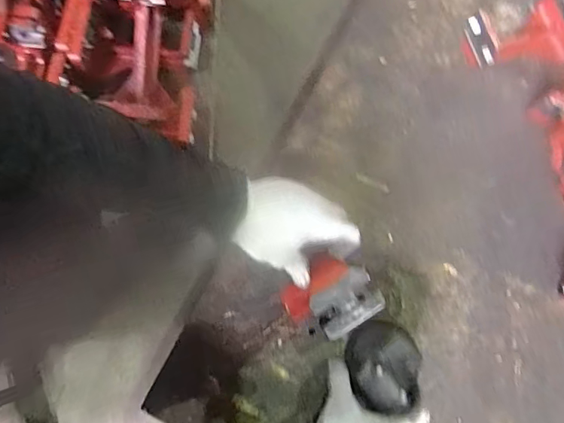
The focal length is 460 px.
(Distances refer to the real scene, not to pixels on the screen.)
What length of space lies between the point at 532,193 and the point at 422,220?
164 millimetres

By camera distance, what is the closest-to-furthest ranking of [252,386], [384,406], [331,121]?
[384,406]
[252,386]
[331,121]

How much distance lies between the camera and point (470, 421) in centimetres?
62.8

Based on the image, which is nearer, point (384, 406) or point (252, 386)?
point (384, 406)

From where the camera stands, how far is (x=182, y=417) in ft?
2.028

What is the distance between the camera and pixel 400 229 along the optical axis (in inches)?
26.04

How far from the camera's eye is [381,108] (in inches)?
27.95

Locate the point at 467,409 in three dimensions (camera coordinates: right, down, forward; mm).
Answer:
(249, 267, 632)

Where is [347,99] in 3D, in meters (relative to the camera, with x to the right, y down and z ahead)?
(0.098, -0.169, 0.690)

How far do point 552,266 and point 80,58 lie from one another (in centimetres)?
71.8

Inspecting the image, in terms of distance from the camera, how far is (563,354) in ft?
2.130

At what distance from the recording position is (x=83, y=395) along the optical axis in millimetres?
695

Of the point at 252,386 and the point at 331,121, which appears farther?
the point at 331,121

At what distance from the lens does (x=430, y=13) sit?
735 millimetres

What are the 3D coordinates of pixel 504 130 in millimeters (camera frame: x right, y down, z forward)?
(334, -122, 693)

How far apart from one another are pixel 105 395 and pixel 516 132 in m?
0.733

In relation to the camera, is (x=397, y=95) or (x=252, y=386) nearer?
(x=252, y=386)

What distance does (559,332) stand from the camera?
65.2 cm

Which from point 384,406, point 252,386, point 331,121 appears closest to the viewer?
point 384,406

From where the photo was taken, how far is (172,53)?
68.2cm

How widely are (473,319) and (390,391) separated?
0.241 meters

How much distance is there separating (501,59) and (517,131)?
0.385ft

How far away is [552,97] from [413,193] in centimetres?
23.0
